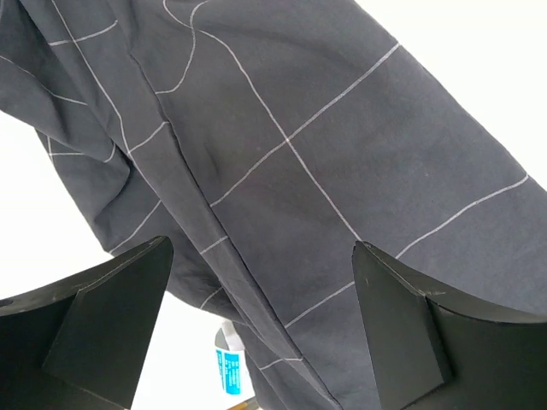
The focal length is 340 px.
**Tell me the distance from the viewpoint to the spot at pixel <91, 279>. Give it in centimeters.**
Roughly 9.3 cm.

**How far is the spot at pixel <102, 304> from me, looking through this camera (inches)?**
Roughly 3.6 in.

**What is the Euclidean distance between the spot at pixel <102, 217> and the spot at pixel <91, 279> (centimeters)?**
Roughly 20.3 cm.

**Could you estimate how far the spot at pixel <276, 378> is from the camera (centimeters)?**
Roughly 25.9 cm.

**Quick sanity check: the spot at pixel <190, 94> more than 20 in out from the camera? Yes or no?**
No.

